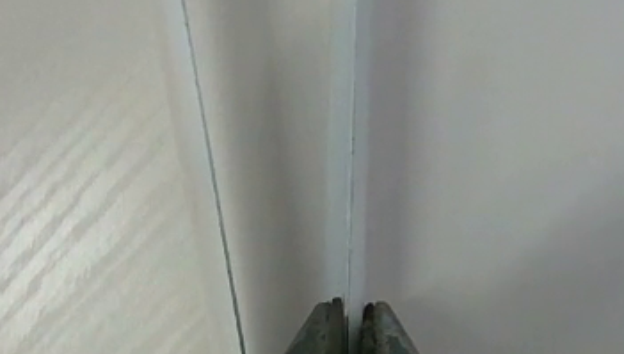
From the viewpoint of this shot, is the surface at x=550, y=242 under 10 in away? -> Yep
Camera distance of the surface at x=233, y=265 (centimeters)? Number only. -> 15.8
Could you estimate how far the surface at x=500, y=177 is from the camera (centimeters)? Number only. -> 15.7
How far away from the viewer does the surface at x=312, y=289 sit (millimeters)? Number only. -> 157
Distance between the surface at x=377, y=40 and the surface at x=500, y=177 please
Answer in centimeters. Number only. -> 3.8
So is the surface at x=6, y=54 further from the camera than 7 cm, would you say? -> Yep
